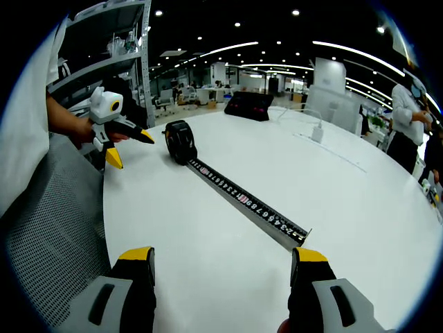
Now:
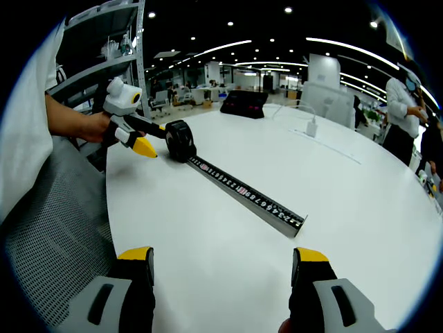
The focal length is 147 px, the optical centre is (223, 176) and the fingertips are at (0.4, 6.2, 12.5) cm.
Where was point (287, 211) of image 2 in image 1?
[290, 223]
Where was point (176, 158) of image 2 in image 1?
[176, 160]
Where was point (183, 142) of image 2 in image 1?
[184, 143]
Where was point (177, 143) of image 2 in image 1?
[177, 145]
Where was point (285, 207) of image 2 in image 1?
[288, 219]
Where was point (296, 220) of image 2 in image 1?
[299, 233]
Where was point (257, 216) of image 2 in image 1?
[257, 226]
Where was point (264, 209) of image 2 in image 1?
[266, 220]
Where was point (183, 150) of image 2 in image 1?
[183, 152]
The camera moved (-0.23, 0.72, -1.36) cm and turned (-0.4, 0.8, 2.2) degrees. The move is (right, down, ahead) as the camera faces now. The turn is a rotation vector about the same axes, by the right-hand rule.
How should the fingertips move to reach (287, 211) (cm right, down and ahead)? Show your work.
Match in image 1: (290, 223)
Lens distortion: too large to triangulate
Depth by eye ~ 17.8 cm
Right of the camera ~ 8.5 cm
Down from the camera ~ 4.7 cm
Offset = (right, down, depth) - fingertips = (8.5, 4.7, 17.8) - (0.4, 6.2, 12.5) = (8.1, -1.5, 5.3) cm
Is that point where the fingertips would close? no
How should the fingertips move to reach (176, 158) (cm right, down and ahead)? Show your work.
Match in image 1: (176, 160)
Lens distortion: small
Corrected for the turn = (176, 160) rotated by (0.4, -0.8, -2.2) degrees = (173, 161)
Parallax in x = 173 - 176 = -3 px, too small to triangulate
Depth by eye ~ 32.5 cm
Right of the camera ~ -10.8 cm
Down from the camera ~ -4.1 cm
Offset = (right, down, depth) - fingertips = (-10.8, -4.1, 32.5) - (0.4, 6.2, 12.5) = (-11.2, -10.3, 20.0) cm
Is that point where the fingertips would close? no
